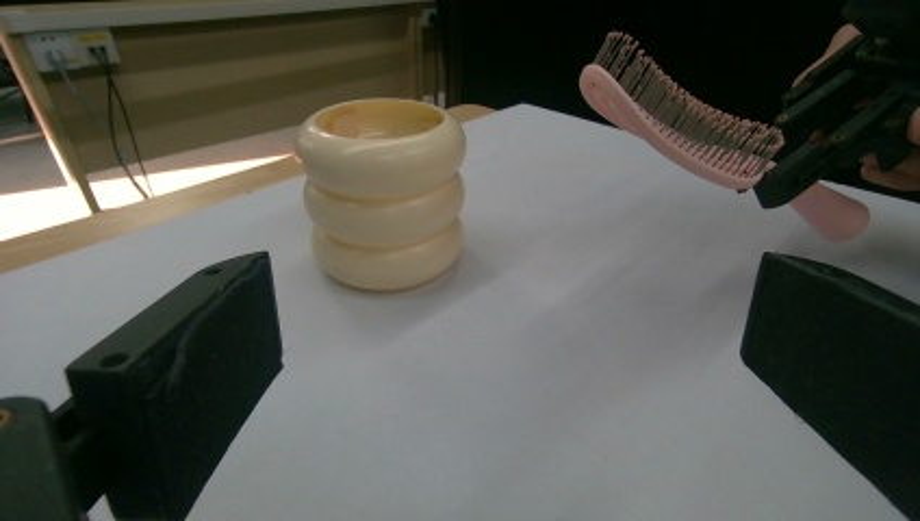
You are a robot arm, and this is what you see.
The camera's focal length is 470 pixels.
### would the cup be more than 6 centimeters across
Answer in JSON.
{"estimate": true}

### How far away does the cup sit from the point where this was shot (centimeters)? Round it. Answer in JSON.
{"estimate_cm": 26}

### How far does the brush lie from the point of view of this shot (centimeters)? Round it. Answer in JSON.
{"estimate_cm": 25}

